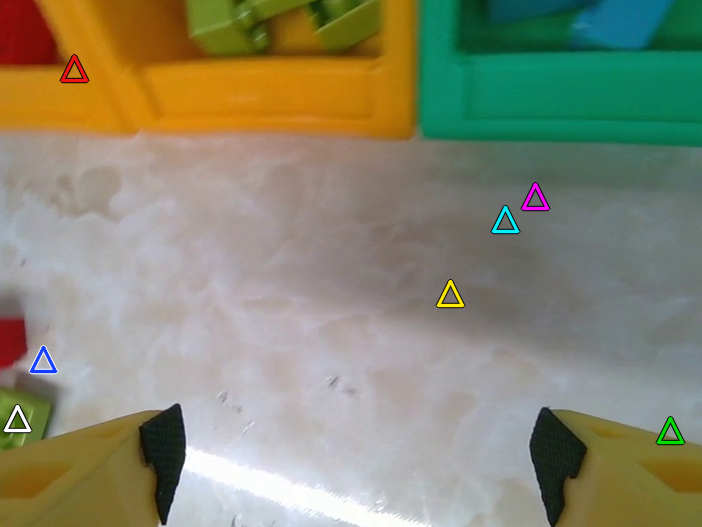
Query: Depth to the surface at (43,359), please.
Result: about 222 mm
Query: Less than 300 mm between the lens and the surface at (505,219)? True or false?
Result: true
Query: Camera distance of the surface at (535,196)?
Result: about 177 mm
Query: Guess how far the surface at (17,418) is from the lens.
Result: about 210 mm
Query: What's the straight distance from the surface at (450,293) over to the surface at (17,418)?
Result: about 212 mm
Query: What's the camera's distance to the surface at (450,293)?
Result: about 181 mm
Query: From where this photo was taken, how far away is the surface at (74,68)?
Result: about 171 mm
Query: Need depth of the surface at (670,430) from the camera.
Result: about 158 mm
